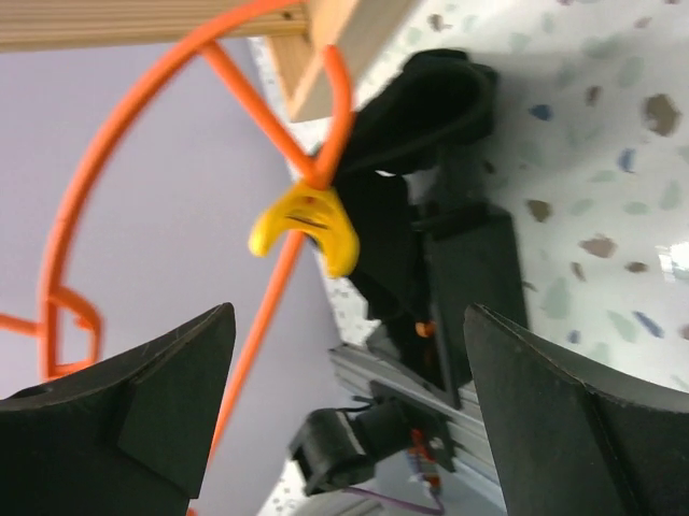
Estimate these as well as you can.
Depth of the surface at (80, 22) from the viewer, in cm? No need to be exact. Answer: ~38 cm
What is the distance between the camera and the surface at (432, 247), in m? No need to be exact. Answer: ~0.25 m
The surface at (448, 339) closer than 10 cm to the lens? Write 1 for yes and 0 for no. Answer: 0
